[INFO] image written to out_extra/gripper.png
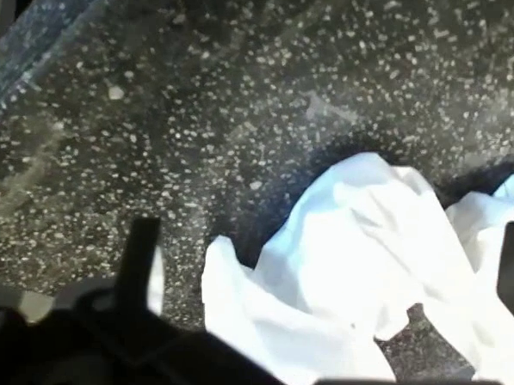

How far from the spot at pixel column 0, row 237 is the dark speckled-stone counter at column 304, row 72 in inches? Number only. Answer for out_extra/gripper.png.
5.4

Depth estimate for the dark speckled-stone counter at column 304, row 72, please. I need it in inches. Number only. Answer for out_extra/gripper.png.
7.6

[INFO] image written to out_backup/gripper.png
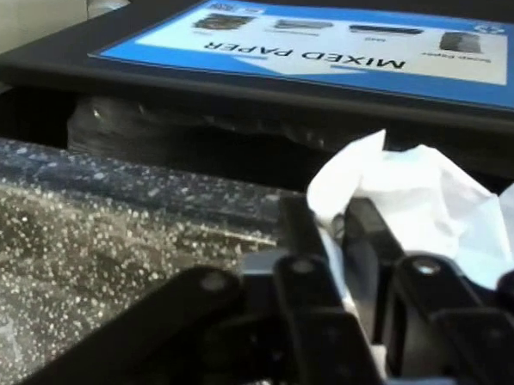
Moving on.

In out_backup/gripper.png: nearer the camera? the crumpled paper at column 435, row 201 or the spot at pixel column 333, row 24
crumpled paper at column 435, row 201

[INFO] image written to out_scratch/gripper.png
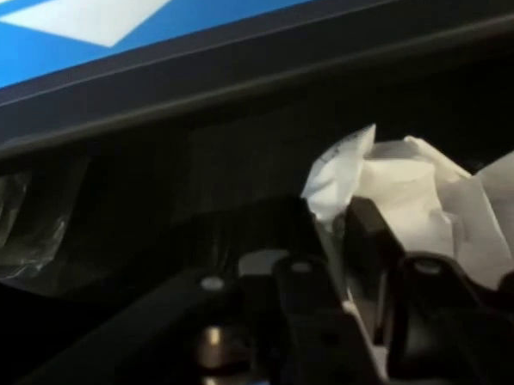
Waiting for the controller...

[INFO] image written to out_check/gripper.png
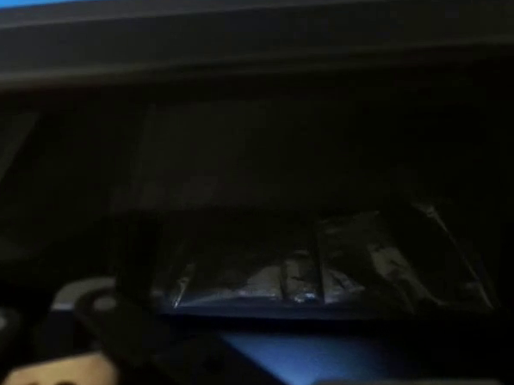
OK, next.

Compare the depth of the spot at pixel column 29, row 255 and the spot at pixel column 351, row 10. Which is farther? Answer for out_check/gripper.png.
spot at pixel column 29, row 255

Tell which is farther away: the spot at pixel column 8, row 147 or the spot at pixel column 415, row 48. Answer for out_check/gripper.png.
spot at pixel column 8, row 147

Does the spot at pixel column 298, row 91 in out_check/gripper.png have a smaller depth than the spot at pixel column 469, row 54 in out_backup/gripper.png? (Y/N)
Y.

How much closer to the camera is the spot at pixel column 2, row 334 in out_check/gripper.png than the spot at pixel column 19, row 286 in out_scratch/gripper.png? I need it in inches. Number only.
11.6

